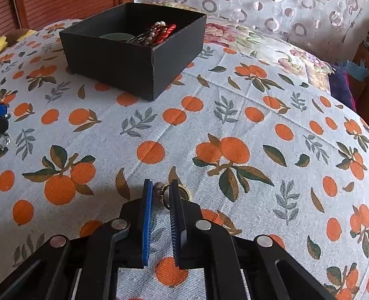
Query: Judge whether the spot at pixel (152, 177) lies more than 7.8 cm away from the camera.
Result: yep
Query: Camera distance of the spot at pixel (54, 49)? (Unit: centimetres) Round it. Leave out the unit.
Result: 24
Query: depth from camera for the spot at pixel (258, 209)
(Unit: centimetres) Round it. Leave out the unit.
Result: 13
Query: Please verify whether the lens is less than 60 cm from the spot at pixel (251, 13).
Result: nope
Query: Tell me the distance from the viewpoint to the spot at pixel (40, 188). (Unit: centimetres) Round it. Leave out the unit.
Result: 12
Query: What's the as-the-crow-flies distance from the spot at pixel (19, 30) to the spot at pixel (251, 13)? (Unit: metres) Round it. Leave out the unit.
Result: 1.91
